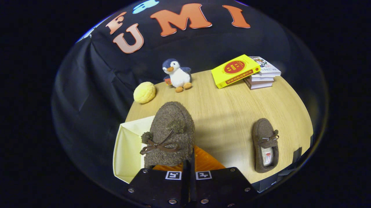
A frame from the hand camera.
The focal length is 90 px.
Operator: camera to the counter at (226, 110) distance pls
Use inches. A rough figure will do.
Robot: 15 in
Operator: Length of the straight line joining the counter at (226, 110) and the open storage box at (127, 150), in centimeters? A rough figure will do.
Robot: 46 cm
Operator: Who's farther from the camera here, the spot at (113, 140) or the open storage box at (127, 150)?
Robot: the spot at (113, 140)
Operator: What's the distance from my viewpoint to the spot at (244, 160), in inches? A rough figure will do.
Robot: 9 in
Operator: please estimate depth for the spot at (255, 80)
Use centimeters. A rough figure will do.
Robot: 38 cm
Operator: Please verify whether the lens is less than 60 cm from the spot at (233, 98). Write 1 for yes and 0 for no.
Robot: 1
